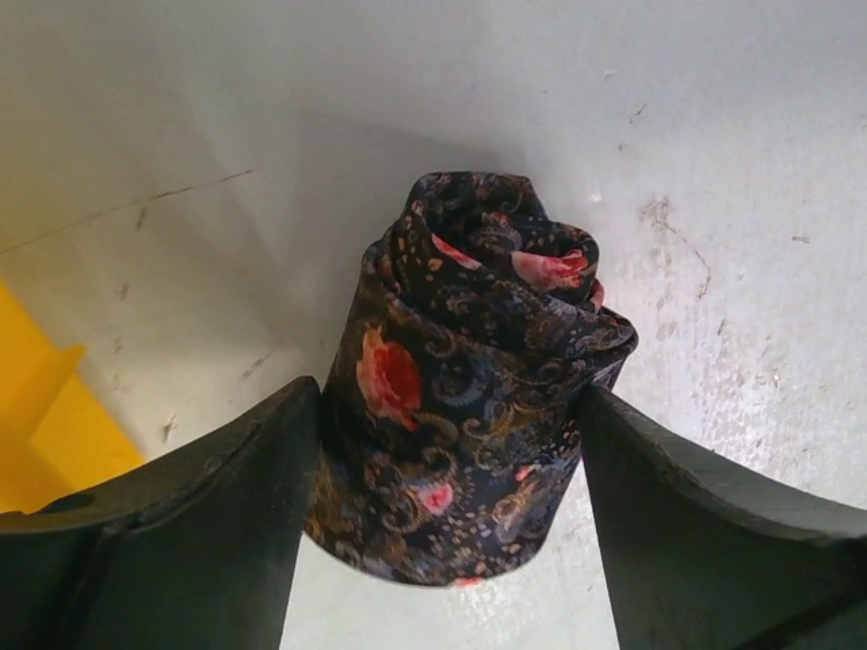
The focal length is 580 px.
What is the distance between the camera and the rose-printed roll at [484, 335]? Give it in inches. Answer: 4.7 in
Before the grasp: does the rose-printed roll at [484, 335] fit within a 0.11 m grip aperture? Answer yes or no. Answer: Yes
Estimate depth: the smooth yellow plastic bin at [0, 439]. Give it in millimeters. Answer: 97 mm
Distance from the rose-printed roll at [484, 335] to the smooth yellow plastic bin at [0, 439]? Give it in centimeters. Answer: 8.7 cm
